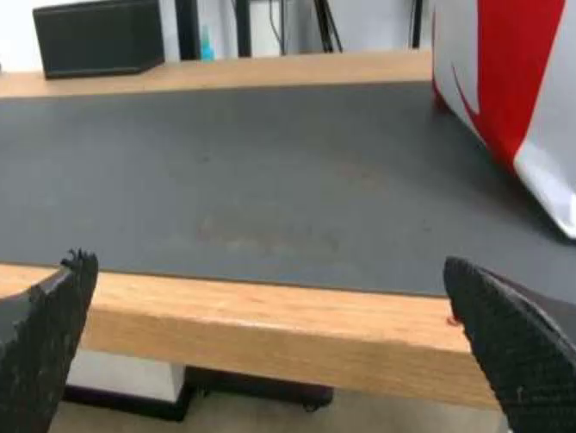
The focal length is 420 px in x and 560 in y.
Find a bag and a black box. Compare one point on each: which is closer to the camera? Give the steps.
Bag: at (543, 37), depth: about 21.3 cm
Black box: at (109, 37), depth: about 73.9 cm
Compare the depths: 21.3 < 73.9
Answer: bag
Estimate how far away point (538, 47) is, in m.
0.218
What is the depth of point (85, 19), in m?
0.736
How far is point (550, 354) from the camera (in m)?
0.084
